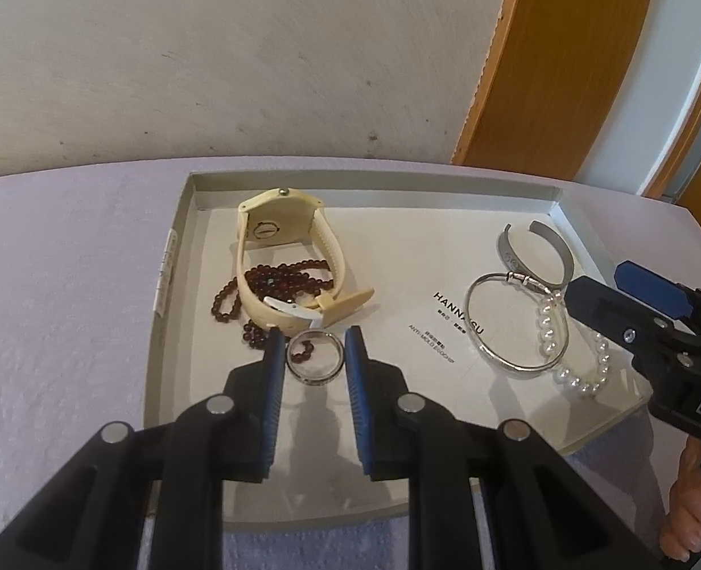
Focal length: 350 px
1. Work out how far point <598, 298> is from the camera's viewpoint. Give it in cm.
It's roughly 11.8 cm from the lens.
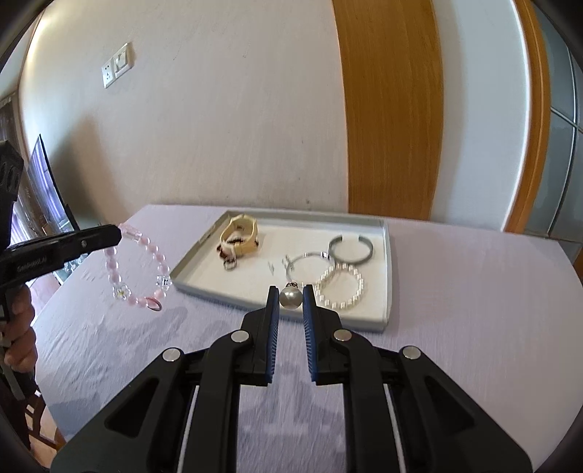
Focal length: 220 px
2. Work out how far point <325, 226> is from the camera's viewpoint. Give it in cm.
It's roughly 37.9 cm from the lens.
